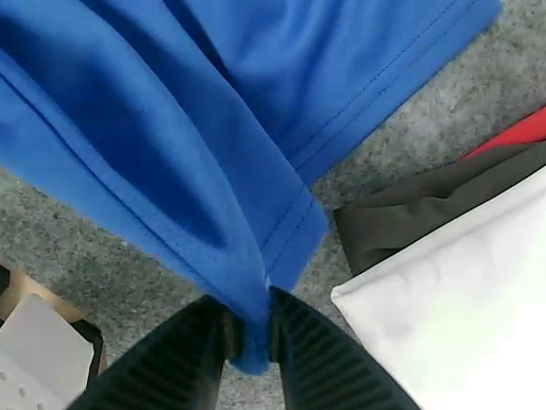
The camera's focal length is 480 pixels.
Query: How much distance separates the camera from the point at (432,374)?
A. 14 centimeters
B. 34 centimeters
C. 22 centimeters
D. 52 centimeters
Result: C
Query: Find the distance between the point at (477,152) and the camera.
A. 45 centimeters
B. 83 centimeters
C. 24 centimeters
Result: C
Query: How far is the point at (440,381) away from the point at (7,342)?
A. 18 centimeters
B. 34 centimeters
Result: A
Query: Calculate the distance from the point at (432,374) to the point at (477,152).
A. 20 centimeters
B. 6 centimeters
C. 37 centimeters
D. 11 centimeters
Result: D
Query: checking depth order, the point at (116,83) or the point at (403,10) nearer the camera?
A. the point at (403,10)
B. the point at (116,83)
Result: B
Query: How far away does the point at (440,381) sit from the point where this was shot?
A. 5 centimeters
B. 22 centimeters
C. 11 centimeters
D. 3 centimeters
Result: B
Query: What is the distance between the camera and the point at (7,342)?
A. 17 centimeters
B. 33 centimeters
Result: A
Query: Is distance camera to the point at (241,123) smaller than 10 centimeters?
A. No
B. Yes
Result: A
